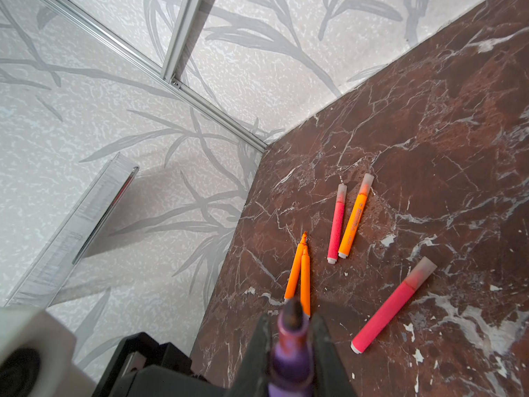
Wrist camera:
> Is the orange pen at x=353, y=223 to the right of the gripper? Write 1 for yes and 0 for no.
1
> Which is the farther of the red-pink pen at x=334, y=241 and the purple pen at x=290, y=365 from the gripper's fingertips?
red-pink pen
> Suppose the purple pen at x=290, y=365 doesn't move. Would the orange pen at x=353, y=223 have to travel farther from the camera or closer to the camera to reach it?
closer
